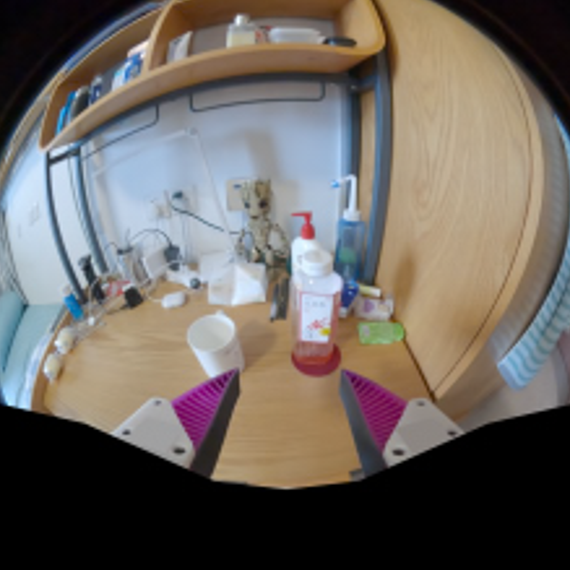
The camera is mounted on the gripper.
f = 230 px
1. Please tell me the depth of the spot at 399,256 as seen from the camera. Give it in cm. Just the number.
39.8
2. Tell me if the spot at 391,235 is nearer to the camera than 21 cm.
no
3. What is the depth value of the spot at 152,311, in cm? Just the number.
48.7
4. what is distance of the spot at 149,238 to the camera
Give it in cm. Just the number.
60.6
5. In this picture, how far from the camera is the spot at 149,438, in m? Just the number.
0.063
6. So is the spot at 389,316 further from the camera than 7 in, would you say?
yes
